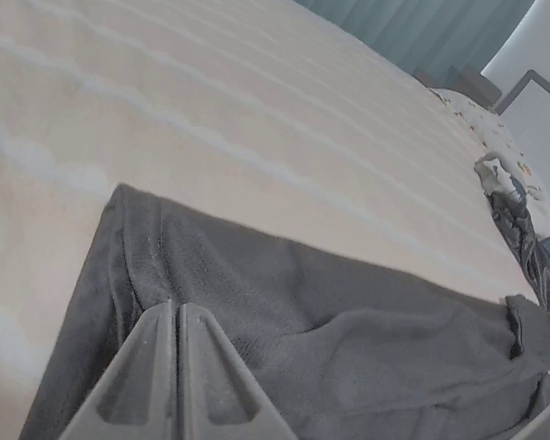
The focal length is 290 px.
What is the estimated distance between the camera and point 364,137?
13.84 inches

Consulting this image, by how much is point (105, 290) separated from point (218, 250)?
5.1 centimetres

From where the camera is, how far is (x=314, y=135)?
0.275m

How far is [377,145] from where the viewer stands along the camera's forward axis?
36.2 centimetres

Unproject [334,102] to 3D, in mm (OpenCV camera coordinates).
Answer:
(84, -148, 370)

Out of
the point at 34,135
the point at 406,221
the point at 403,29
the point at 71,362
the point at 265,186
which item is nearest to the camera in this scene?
the point at 71,362

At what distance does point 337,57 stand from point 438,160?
0.292 m

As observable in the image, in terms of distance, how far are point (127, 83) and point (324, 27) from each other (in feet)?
2.909

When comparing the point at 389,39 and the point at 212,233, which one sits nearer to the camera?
the point at 212,233

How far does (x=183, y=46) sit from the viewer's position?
9.47 inches

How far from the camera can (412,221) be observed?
0.967 feet

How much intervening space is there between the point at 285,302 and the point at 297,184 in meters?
0.096

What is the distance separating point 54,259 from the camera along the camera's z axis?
0.295ft

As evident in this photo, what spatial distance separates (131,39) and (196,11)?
0.589 feet

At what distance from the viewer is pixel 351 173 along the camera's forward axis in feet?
0.894

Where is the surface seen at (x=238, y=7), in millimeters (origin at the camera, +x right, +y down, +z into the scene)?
(-44, -392, 454)

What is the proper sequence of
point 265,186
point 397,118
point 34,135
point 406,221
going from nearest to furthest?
point 34,135
point 265,186
point 406,221
point 397,118

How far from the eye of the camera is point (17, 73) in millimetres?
112

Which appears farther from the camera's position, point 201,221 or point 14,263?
point 201,221

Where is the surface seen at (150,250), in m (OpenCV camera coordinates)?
(-0.049, 0.013, 0.111)

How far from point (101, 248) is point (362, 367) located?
0.445 ft

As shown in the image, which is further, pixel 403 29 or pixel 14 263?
pixel 403 29

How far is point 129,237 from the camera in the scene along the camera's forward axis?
0.108 m
